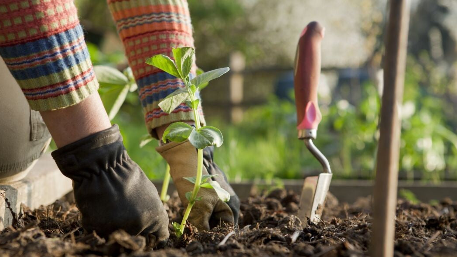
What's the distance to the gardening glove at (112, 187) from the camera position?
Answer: 77.1 cm
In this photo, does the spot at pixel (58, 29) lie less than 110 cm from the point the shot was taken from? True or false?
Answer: True
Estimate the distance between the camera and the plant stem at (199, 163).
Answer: 82.7 cm
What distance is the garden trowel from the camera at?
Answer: 92.8 cm
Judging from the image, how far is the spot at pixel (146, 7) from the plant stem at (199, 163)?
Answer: 24.3 cm
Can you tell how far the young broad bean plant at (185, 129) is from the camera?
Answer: 79.8 cm
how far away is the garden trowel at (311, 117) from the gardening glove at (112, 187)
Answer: 30.0 cm
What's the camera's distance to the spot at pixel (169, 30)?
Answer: 93.3 cm
